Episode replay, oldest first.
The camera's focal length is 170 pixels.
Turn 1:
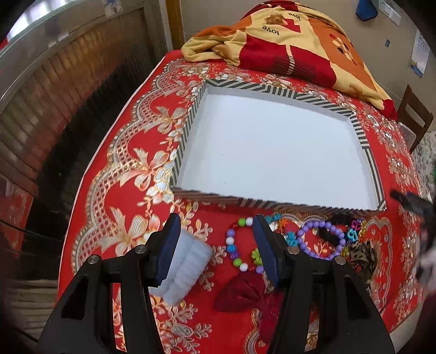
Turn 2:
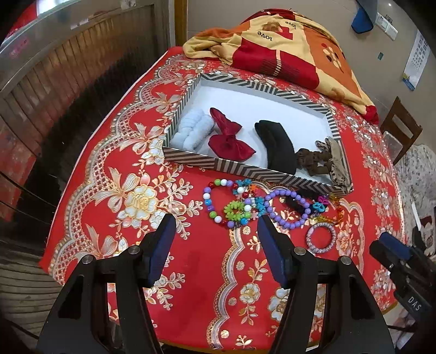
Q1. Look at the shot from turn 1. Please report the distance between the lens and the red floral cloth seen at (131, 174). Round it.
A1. 9 inches

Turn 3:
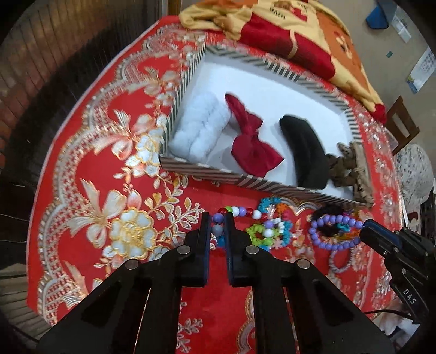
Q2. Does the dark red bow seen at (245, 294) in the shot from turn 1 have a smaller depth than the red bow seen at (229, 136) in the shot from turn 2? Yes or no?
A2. yes

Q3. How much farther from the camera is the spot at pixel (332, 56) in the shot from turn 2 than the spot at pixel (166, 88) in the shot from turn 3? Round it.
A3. 8 inches

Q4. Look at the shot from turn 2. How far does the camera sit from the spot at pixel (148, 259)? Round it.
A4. 3 inches

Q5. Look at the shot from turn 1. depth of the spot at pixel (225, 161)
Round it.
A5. 9 inches

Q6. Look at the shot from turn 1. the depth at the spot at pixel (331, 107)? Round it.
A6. 11 inches

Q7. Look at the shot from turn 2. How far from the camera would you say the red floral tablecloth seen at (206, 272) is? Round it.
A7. 8 inches

